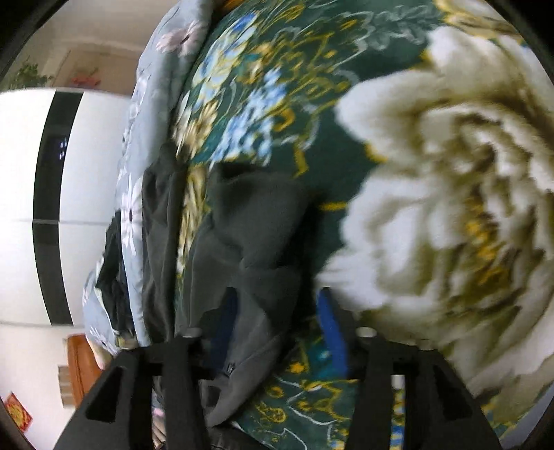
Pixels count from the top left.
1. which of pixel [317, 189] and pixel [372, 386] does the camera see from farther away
pixel [317, 189]
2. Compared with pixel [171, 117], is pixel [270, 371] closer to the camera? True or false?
True
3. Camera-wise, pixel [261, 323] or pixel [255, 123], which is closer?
pixel [261, 323]
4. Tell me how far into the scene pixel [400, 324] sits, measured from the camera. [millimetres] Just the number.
93
